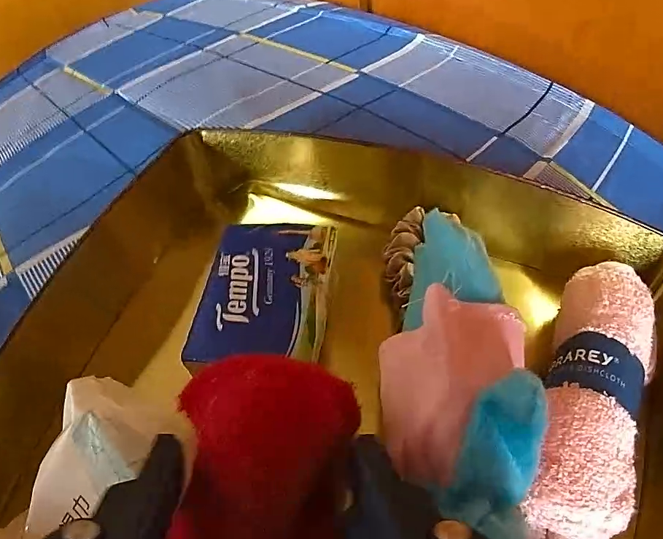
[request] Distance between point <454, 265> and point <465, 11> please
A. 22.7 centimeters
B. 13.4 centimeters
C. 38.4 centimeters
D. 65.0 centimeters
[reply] C
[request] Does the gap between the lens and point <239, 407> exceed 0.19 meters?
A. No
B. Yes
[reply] A
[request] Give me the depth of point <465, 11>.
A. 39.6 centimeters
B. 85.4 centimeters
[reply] A
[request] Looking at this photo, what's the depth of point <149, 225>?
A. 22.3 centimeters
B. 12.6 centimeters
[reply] A
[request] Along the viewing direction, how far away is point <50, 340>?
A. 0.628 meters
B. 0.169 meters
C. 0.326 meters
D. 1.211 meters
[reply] B
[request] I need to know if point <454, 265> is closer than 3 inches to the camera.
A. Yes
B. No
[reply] B
